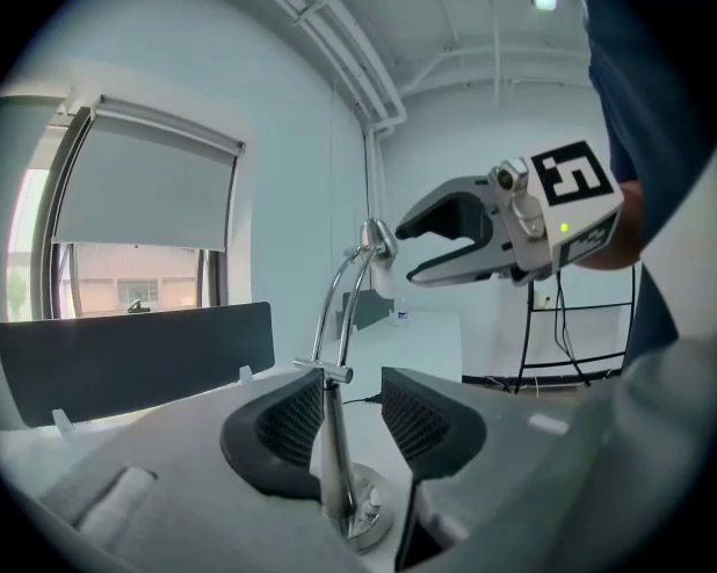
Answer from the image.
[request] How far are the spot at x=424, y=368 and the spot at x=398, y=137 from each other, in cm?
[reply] 219.7 cm
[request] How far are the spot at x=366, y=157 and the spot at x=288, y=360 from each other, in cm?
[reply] 182.2 cm
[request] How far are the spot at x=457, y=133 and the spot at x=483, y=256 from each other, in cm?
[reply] 214.2 cm
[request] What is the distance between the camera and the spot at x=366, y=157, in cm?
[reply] 149.0 cm
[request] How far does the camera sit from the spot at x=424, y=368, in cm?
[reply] 56.7 cm
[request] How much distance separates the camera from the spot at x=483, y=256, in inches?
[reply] 5.2 in
